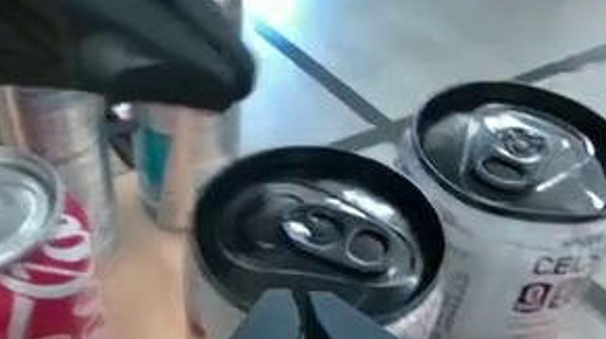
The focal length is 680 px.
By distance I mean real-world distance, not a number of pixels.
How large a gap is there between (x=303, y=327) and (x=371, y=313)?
36 mm

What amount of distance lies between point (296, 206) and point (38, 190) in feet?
0.290

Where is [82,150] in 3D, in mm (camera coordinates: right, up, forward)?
(-92, 8, 277)

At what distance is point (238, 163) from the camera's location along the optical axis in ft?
0.509

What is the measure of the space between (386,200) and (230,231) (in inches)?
1.42

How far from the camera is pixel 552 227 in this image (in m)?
0.153

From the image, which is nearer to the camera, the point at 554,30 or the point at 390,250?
the point at 390,250

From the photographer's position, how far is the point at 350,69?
2.447 m

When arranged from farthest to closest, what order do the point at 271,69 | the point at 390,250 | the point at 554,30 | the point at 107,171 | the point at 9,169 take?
the point at 554,30, the point at 271,69, the point at 107,171, the point at 9,169, the point at 390,250

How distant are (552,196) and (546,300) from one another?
0.027 m

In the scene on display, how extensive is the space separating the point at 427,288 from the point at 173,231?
0.784 ft

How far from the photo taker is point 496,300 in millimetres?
165

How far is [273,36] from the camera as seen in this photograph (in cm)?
259.9

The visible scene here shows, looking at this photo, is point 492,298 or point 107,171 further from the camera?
point 107,171

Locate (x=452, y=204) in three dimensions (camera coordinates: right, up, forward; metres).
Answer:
(0.033, -0.008, 0.155)

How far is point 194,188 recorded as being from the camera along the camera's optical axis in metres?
0.334

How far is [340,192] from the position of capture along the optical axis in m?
0.154

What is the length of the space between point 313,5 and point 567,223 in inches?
108.00

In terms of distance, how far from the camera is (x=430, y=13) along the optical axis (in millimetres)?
2814

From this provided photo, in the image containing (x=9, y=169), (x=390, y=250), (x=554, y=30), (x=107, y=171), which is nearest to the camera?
(x=390, y=250)

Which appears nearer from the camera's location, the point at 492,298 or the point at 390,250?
the point at 390,250

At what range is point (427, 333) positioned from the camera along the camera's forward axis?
0.140 meters

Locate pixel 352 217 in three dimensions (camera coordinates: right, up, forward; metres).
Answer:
(0.010, -0.010, 0.147)
